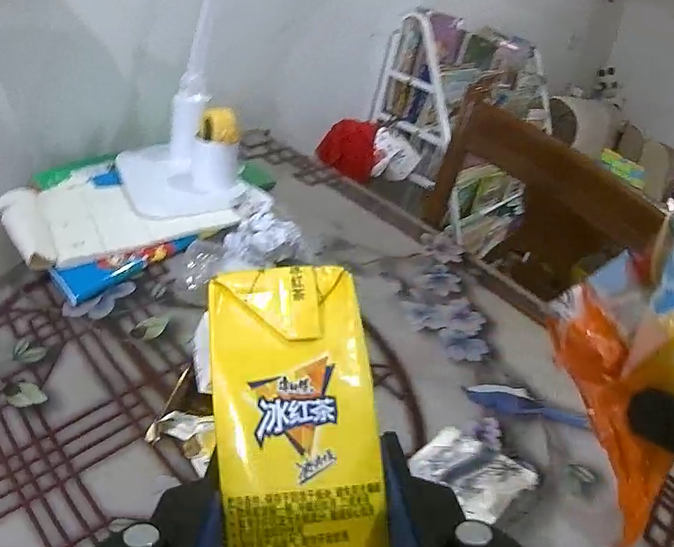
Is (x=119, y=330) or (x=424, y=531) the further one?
(x=119, y=330)

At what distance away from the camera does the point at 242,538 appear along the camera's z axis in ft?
0.29

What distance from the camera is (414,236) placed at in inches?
25.66

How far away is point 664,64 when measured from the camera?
2.56 meters

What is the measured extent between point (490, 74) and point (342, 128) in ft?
1.79

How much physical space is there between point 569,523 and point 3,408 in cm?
49.1

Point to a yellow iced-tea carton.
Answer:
[298,429]

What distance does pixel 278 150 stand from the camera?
0.80 m

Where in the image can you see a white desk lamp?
(191, 139)

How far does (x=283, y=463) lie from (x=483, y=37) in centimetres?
139.5

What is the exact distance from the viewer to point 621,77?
2.79m

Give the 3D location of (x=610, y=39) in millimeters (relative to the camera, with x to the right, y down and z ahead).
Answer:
(1908, -1688, 2588)

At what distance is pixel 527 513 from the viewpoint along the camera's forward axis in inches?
13.15

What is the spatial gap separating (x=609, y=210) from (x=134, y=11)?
0.71 meters

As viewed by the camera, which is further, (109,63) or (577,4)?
(577,4)

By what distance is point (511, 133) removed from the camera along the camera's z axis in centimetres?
61.8

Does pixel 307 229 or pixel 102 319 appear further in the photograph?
pixel 307 229

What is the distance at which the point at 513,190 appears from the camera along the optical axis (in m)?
1.46

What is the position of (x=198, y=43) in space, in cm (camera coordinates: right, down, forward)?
(-17.8, -31.2, 55.5)
